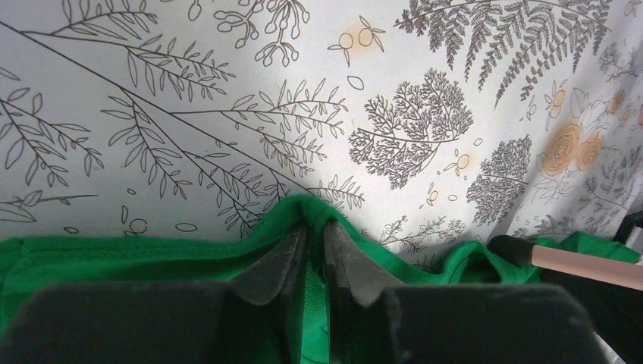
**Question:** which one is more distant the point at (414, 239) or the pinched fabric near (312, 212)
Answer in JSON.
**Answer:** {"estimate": "point at (414, 239)"}

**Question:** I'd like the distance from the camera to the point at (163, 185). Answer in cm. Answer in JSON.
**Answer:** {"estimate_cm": 11.6}

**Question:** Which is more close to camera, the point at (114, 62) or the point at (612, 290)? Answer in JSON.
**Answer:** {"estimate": "point at (114, 62)"}

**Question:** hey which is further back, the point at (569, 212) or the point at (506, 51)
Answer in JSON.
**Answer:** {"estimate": "point at (569, 212)"}

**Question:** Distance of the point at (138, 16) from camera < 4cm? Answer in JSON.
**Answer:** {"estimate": false}

